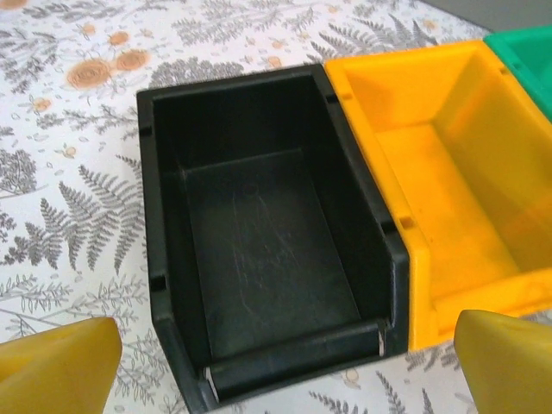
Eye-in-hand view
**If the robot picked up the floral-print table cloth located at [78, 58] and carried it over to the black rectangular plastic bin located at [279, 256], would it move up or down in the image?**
Down.

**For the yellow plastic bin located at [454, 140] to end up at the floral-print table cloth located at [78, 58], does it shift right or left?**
Left.

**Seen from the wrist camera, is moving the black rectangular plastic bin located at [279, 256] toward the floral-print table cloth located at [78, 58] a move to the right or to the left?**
Left.

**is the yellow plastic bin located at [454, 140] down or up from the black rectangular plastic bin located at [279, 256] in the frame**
Up.

